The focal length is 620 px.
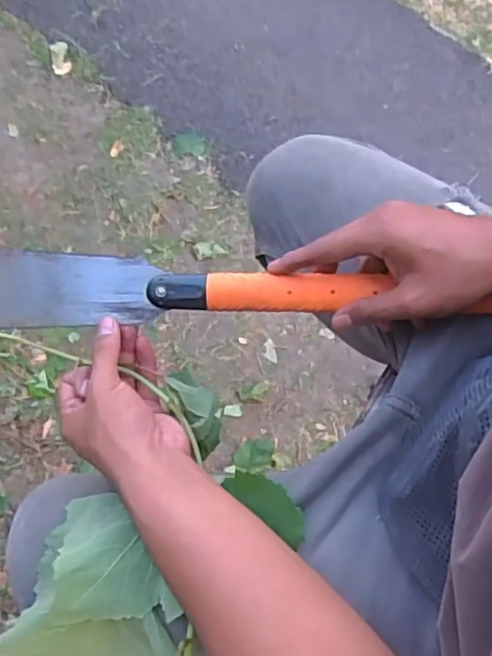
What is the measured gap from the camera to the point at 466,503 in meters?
0.341

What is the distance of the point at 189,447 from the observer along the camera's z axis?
0.474 metres

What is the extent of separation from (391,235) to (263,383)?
6.230 ft

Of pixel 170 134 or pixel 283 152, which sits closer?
pixel 283 152

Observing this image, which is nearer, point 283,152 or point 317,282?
point 317,282

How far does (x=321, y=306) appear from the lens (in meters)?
0.490

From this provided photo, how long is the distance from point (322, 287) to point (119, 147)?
250.0cm

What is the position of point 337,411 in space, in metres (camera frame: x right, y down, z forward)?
(0.342, 0.309, 2.274)

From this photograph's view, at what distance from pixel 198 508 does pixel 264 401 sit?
1.873 m

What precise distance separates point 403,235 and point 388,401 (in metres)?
0.124

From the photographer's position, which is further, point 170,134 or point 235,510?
point 170,134

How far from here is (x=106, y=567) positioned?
1.447 feet

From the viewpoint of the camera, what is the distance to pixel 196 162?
8.929 ft

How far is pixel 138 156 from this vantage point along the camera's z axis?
9.098ft

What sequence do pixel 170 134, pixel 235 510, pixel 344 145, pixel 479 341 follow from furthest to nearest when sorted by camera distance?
pixel 170 134
pixel 344 145
pixel 479 341
pixel 235 510

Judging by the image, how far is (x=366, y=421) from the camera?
18.22 inches

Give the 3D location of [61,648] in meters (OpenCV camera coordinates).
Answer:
(-0.137, 0.240, 0.465)

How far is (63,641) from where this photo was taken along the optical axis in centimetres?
45.9

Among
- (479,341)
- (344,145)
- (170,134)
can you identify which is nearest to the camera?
(479,341)

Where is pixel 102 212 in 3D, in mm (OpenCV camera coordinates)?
(-590, -478, 2674)

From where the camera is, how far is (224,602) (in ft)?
1.191

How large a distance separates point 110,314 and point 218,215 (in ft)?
6.955

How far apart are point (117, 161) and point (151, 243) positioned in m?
0.452
